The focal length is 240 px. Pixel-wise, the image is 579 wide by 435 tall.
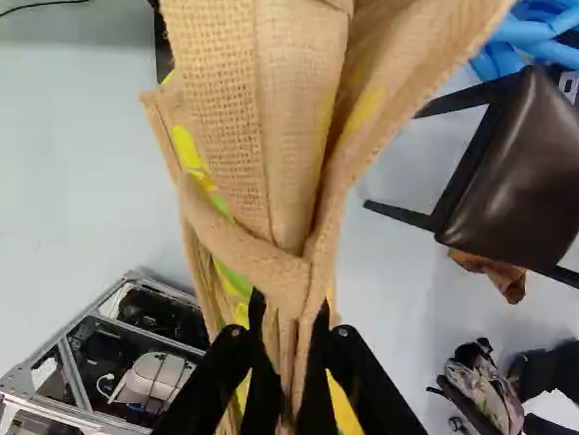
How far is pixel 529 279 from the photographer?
48.07 inches

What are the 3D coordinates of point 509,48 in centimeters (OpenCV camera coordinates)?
(76.4, -58.7, 84.7)

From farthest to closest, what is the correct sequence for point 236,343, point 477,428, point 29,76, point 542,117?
point 477,428 > point 29,76 > point 542,117 > point 236,343

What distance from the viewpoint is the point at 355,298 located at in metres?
1.069

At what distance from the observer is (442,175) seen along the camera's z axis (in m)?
1.024

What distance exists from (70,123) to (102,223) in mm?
336

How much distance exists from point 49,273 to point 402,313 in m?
1.471

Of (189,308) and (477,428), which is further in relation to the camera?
(477,428)

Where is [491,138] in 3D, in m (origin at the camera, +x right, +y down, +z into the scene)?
(0.462, -0.179, 0.559)

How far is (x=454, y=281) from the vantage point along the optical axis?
3.736 ft

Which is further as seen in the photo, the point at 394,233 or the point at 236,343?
the point at 394,233

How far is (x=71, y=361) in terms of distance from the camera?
46.3 cm

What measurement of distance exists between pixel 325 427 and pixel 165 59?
37.57 inches

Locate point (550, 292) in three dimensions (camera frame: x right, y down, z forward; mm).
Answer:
(1417, 405, 1257)

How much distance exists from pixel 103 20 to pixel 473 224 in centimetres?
120.0

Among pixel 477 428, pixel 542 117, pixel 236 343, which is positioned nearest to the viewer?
pixel 236 343

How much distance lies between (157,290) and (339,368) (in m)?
0.907

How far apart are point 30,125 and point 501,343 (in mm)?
2292

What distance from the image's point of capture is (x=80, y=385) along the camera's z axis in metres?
0.432

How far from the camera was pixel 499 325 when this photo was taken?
48.89 inches

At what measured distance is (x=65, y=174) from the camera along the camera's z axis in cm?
80.3

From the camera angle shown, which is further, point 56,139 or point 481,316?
point 481,316

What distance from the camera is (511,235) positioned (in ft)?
1.985
